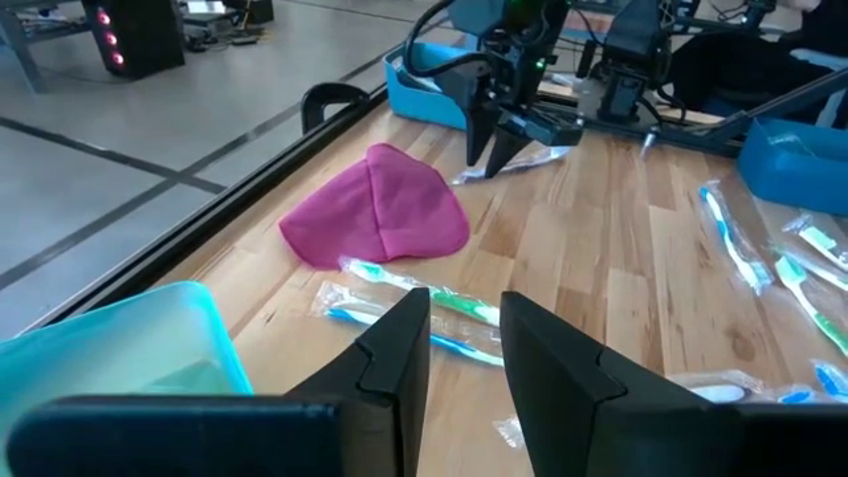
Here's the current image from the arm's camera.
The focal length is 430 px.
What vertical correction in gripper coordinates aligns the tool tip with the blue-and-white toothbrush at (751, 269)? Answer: down 111 millimetres
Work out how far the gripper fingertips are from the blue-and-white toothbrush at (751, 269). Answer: 433 millimetres
